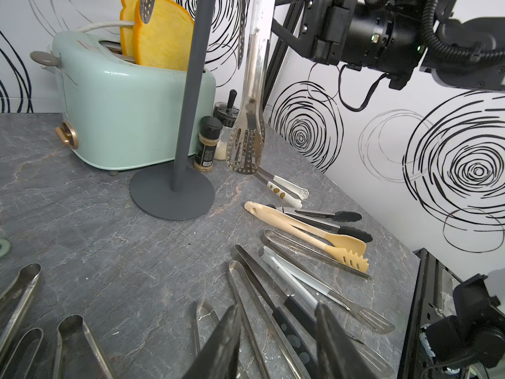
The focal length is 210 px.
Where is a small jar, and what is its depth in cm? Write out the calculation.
Pixel: (210, 130)
Edge pixels: (203, 171), (212, 116)
Size in the image = √((212 − 203)² + (171 − 116)²) = 56 px
Real size ≈ 11.1 cm
Depth = focal length × real size ÷ size in the image = 210 × 11.1 ÷ 56 = 41.6 cm
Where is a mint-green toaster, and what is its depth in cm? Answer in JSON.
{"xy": [121, 99], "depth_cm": 29.1}
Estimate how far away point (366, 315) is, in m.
0.35
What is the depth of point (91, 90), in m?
0.27
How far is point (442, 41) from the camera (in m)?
0.22
